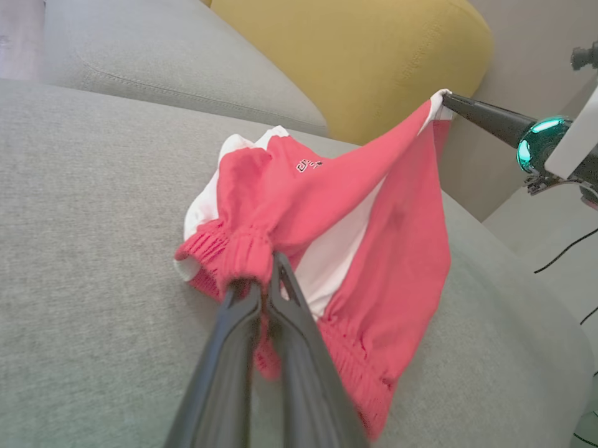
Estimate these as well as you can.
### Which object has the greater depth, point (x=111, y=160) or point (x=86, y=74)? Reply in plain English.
Point (x=86, y=74).

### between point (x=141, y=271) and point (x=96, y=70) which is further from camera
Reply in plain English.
It would be point (x=96, y=70).

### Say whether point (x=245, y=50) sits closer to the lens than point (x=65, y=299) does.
No.

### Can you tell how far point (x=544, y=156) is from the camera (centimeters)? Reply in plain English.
I'd estimate 26 centimeters.

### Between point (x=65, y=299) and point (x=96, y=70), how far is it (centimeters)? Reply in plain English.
About 44 centimeters, straight-line.

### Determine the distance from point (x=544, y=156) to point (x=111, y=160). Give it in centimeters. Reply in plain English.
Somewhere around 33 centimeters.

